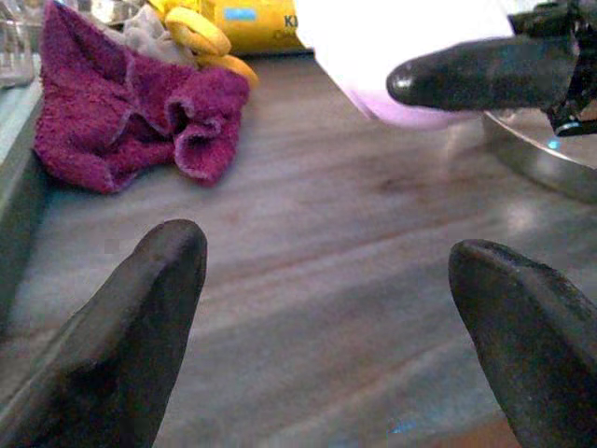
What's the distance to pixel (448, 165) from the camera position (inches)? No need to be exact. 9 inches, roughly.
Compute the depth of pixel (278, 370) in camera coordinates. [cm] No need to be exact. Pixel (278, 370) sits about 12 centimeters away.
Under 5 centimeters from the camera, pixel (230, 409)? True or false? False
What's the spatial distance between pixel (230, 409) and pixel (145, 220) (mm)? Best guess: 96 millimeters.
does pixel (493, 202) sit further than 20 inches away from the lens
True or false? False
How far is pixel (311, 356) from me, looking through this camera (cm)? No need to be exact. I'd say 13 centimeters.
